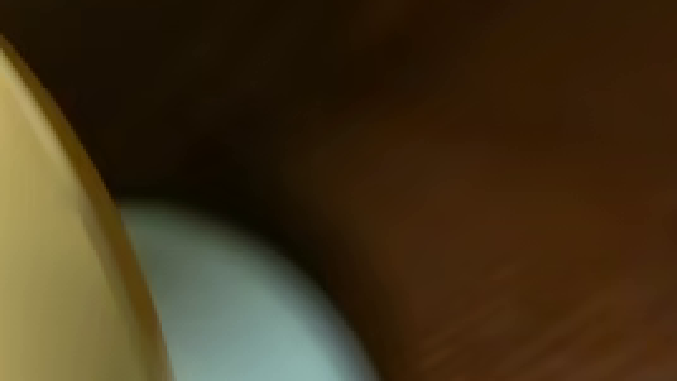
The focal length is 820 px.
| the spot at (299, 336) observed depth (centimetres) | 28 |
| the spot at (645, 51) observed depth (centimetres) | 29 |
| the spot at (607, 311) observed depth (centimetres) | 27 |
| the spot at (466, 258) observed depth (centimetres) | 28 |
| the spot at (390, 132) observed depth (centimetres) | 29 |
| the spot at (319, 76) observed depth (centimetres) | 30 |
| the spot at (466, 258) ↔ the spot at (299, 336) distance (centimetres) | 6 |
